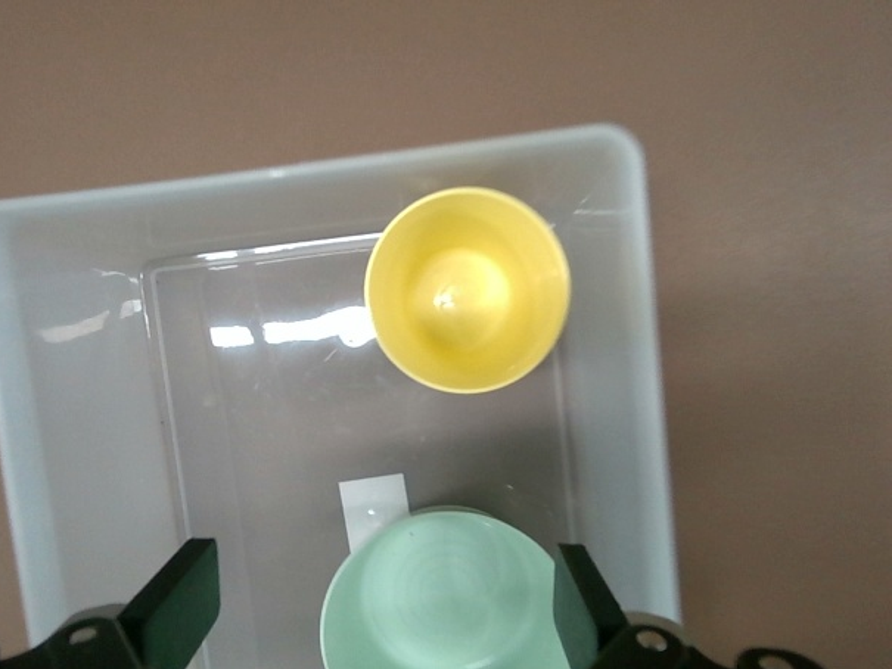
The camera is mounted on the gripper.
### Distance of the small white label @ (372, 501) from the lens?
approx. 309 mm

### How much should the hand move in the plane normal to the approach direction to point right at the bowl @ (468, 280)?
32 mm to the right, 91 mm up

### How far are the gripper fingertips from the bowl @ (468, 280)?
approx. 171 mm

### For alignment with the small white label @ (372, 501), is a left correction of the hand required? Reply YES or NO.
YES

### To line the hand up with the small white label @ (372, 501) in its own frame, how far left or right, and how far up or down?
18 mm to the left, 27 mm down

